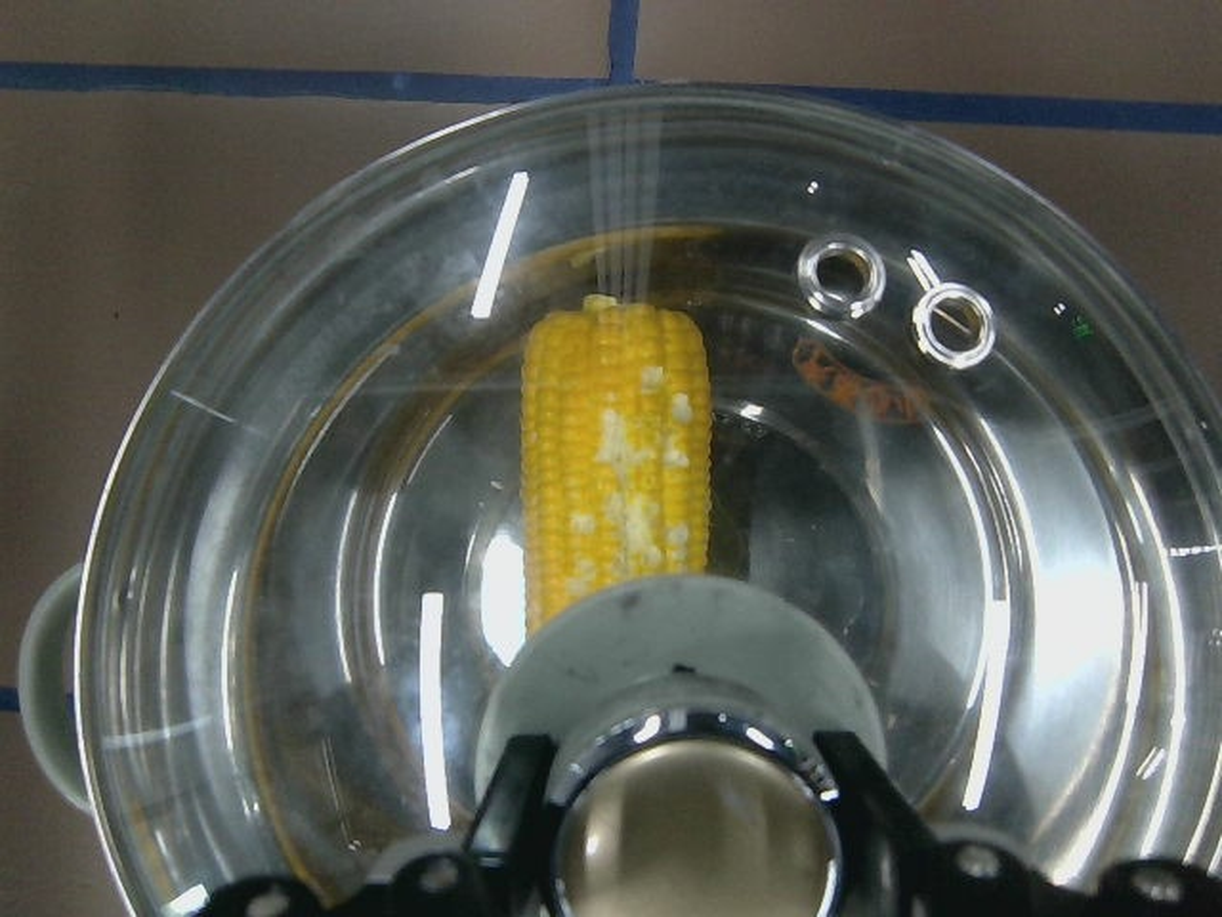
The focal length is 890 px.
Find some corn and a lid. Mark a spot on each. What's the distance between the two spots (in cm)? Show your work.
Corn: at (617, 411), depth ≈ 22.3 cm
Lid: at (965, 430), depth ≈ 23.8 cm
Offset across the image ≈ 9.3 cm
Depth offset = 23.8 − 22.3 = 1.5 cm
Distance = √(offset across the image² + depth offset²) = √(9.3² + 1.5²) = 9.4 cm
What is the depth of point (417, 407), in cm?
24.3
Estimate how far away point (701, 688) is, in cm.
13.7
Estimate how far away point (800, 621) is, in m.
0.149
